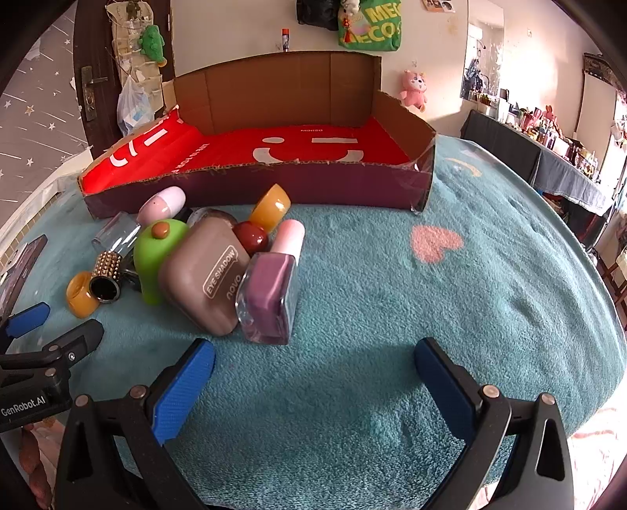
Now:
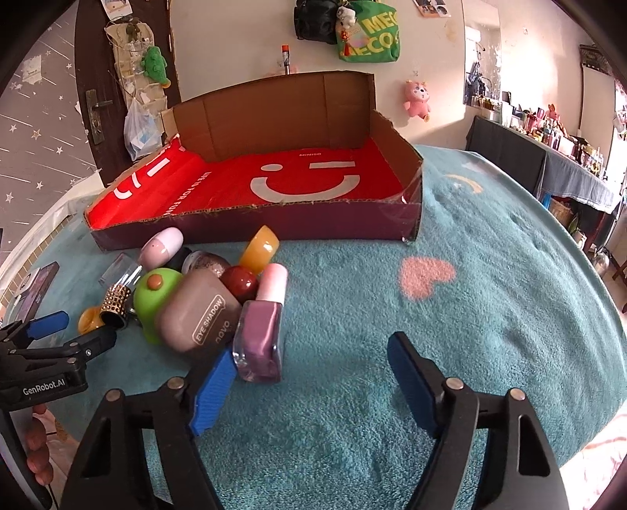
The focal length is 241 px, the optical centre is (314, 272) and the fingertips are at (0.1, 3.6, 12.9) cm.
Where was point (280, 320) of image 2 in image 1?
[291, 273]
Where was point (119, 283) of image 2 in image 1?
[110, 250]
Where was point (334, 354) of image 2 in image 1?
[353, 312]
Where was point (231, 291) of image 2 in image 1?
[242, 244]
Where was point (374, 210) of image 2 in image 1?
[388, 175]
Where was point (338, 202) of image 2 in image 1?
[353, 164]
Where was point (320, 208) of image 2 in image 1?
[335, 169]
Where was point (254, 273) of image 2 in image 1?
[265, 230]
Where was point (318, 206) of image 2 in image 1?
[333, 167]
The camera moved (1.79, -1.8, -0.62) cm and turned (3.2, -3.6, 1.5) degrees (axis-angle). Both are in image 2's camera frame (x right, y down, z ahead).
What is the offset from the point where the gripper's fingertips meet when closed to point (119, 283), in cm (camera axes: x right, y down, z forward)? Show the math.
In image 1: (110, 250)
Lens distortion: too large to triangulate
Estimated depth ≈ 14.6 cm
Right of the camera ≈ -15.6 cm
Down from the camera ≈ 0.9 cm
Offset = (right, down, depth) - fingertips = (-15.6, 0.9, 14.6) - (0.1, 3.6, 12.9) = (-15.7, -2.7, 1.7) cm
Between the fingers? no
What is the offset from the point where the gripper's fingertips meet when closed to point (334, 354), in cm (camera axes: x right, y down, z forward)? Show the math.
In image 1: (353, 312)
Lens distortion: small
Without the rotation = (353, 312) rotated by (-3.2, 3.6, -1.5) degrees = (370, 325)
Disparity in x = 370 - 334 = 36 px
Pixels from centre = 370 - 314 = 56 px
Depth = (focal length · move right - pixels from centre · move ahead) / disparity = (241 · 1.79 - 56 · (-0.62)) / 36 = (431.39 - (-34.72)) / 36 = 466.11 / 36 = 12.9 cm
Right of the camera ≈ 1.2 cm
Down from the camera ≈ 4.6 cm
Offset = (right, down, depth) - fingertips = (1.2, 4.6, 12.9) - (0.1, 3.6, 12.9) = (1.1, 1.0, 0.0) cm
Between the fingers? yes
